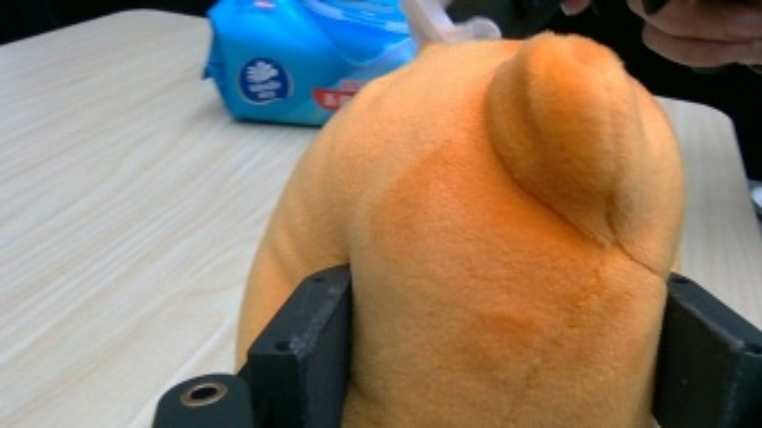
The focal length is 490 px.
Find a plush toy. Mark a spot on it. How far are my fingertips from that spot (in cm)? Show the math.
Where the fingertips would meet: at (491, 300), depth ≈ 11.4 cm
Plush toy: at (484, 183), depth ≈ 7.5 cm
Ahead = object depth − fingertip depth = 7.5 − 11.4 = -3.9 cm
Right of the fingertips ≈ -0.4 cm
Down from the fingertips ≈ -2.0 cm
Straight-line distance = √(ahead² + right² + down²) = √((-3.9)² + (-0.4)² + (-2.0)²) = 4.4 cm
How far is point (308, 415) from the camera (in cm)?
6.8
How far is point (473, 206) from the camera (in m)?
0.07
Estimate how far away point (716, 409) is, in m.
0.07
